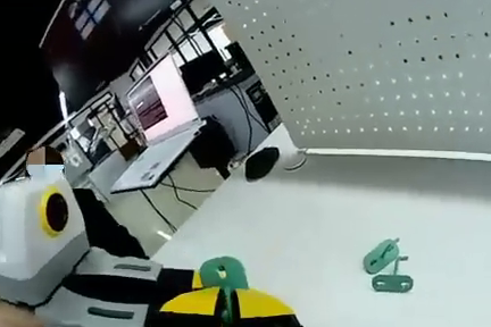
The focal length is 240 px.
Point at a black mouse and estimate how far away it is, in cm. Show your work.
Pixel: (261, 161)
Opposite edges: (246, 178), (277, 147)
Span in the image = √((277 - 246)² + (178 - 147)²) = 44 px
Physical span ≈ 10.2 cm
Distance = focal length · physical span / span in the image = 240 · 10.2 / 44 = 55.6 cm
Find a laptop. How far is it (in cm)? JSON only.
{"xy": [160, 105], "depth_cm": 75.1}
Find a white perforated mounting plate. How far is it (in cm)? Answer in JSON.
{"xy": [383, 44], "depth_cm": 22.5}
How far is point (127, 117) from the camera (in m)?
4.113
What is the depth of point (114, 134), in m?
4.201
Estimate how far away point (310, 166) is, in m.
0.440
